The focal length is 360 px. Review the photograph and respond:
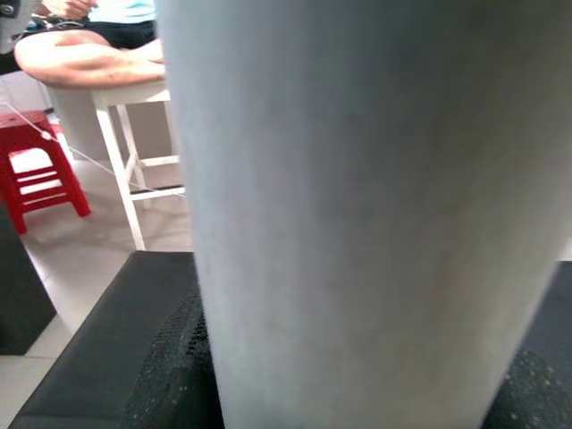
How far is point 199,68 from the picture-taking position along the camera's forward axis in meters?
0.045

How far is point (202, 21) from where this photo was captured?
0.043 m

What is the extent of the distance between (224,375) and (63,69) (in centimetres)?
116.7

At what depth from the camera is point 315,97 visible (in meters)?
0.042

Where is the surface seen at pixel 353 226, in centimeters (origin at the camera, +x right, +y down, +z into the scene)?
(0.9, 0.2, 4.8)

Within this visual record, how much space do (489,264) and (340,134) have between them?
27 millimetres

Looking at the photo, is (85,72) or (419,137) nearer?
(419,137)

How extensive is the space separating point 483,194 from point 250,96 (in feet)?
0.102

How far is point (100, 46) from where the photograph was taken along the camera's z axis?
1.032m

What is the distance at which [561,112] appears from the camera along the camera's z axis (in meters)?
0.040

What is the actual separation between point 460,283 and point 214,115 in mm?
40

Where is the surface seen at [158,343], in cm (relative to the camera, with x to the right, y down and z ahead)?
(-2.3, 2.4, 6.4)

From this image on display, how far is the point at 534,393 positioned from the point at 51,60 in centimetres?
121.5

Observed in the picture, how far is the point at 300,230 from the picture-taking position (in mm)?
49

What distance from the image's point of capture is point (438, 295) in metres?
0.051

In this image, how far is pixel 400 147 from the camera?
4.3cm

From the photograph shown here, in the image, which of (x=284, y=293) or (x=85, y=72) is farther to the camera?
(x=85, y=72)

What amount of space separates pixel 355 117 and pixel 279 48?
0.039ft

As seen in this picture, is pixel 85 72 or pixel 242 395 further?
pixel 85 72

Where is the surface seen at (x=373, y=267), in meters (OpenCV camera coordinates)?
(0.012, 0.008, 0.050)

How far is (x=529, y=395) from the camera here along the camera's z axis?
62 millimetres
